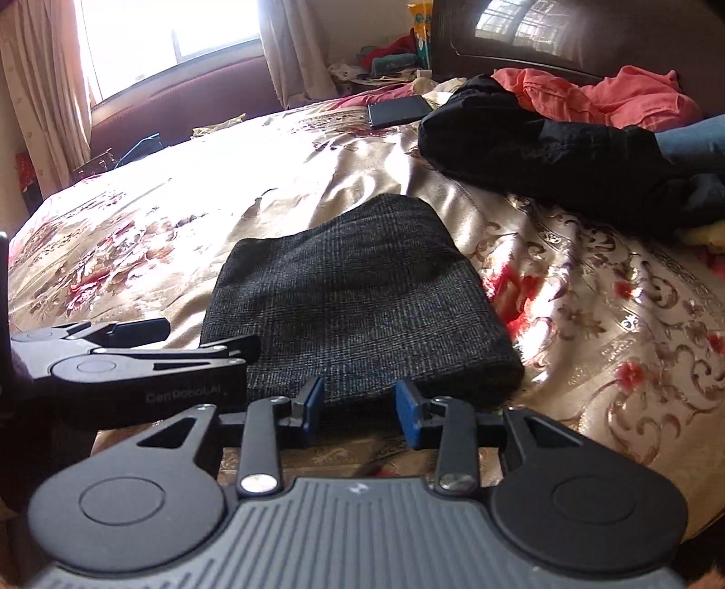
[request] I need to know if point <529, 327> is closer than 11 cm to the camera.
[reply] no
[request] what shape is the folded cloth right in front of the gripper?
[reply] It's folded into a rough rectangle with soft, rounded corners.
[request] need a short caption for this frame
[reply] Gripper facing folded dark cloth on bed
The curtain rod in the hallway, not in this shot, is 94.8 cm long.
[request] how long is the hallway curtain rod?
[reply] The hallway curtain rod is 94.8 cm long.
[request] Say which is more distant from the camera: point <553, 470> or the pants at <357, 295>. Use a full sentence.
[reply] Measured from the camera, the farther of point <553, 470> and the pants at <357, 295> is the pants at <357, 295>.
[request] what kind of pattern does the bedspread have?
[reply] It has red flowers and curling scrollwork on a shiny beige background.
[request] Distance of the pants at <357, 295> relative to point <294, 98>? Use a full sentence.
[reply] The segment joining point <294, 98> and the pants at <357, 295> has a length of 196.3 cm.
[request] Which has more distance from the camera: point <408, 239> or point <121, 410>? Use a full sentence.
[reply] Of point <121, 410> and point <408, 239>, the one with the larger depth is point <408, 239>.
